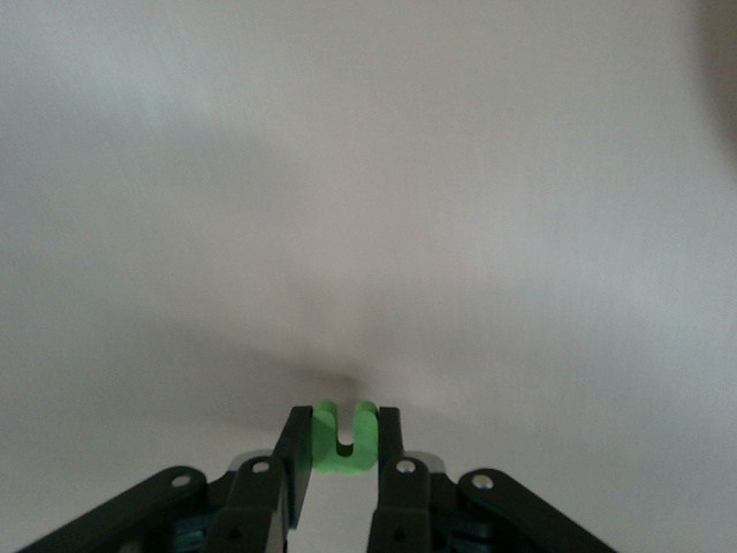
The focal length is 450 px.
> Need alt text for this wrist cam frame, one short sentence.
A black robot gripper holds a small green U-shaped piece in front of a plain grey surface.
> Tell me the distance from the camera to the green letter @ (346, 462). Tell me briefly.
Roughly 15.5 cm from the viewpoint.
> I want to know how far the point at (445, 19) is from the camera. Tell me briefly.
Somewhere near 15.5 cm.
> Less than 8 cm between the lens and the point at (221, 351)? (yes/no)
No
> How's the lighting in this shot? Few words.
Dim and soft, with diffuse shadows
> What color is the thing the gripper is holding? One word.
Green
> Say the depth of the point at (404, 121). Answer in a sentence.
I'd say 15.9 cm.
